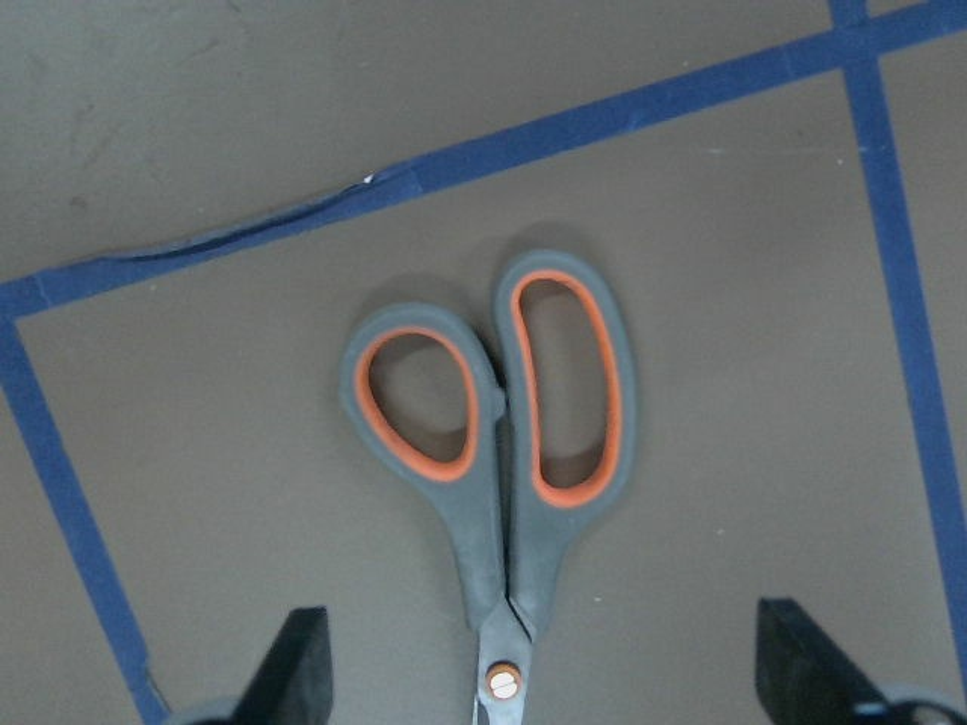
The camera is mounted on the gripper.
Give the horizontal offset in the image from the fingertips to the scissors located at x=508, y=585. (in mm) A rough figure will do.
=> left 6
How far away does the scissors located at x=508, y=585 sit from the point where this was shot, in mm? A rough figure will do. Digits only.
=> 196
